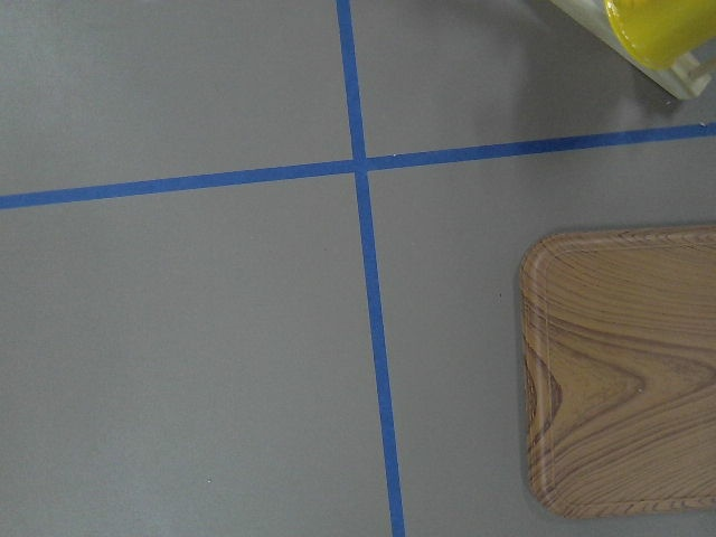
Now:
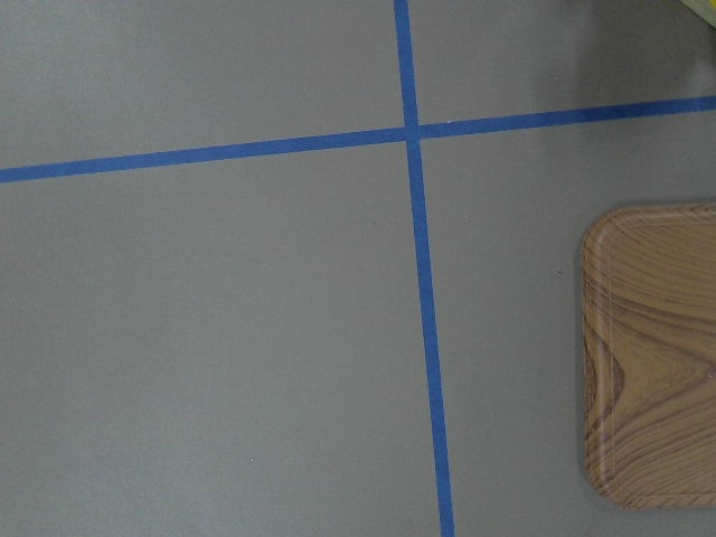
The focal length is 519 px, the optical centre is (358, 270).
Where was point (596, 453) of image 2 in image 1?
[538, 466]
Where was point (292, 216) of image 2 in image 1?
[246, 244]
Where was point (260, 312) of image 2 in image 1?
[216, 337]
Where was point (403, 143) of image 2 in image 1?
[351, 175]
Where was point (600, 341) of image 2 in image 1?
[538, 360]
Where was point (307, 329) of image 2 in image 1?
[262, 353]
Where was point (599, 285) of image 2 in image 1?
[536, 307]
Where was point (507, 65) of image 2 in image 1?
[447, 102]
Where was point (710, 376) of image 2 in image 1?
[641, 390]
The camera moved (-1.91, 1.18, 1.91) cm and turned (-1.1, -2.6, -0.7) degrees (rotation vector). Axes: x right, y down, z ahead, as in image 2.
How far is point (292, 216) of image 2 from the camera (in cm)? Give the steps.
Match in image 1: (246, 244)
Lens distortion: small
Corrected for the turn = (246, 244) rotated by (1.1, 2.6, 0.7) degrees = (271, 233)
Shift in x = 271 − 292 = -21 px
Pixels from centre = 271 − 358 = -87 px
Depth = (focal length × move right − pixels from centre × move ahead) ÷ shift = (519 × (-1.91) − (-87) × 1.91) ÷ (-21) = (-991.29 − (-166.17)) ÷ (-21) = -825.12 ÷ (-21) = 39.3 cm
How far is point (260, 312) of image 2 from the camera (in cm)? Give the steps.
Match in image 1: (216, 337)
Lens distortion: small
Corrected for the turn = (216, 337) rotated by (1.1, 2.6, 0.7) degrees = (241, 325)
Shift in x = 241 − 260 = -19 px
Pixels from centre = 241 − 358 = -117 px
Depth = (focal length × move right − pixels from centre × move ahead) ÷ shift = (519 × (-1.91) − (-117) × 1.91) ÷ (-19) = (-991.29 − (-223.47)) ÷ (-19) = -767.82 ÷ (-19) = 40.4 cm
